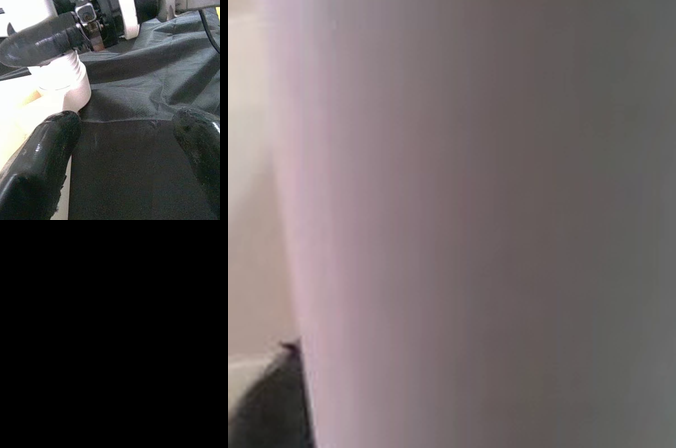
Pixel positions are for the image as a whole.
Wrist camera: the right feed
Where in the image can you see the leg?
(661, 192)

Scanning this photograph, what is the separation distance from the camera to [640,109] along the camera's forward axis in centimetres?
4.7

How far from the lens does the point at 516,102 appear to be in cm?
4.8

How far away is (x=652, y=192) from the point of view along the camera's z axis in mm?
48

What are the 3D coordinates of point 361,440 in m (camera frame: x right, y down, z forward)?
(-0.005, 0.013, 0.054)

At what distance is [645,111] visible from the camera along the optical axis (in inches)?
1.84

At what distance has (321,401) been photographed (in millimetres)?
57

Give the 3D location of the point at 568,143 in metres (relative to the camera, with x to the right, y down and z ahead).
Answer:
(0.006, -0.004, 0.048)

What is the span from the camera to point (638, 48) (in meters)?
0.046

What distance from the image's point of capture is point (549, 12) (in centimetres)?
4.6

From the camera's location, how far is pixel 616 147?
0.048m
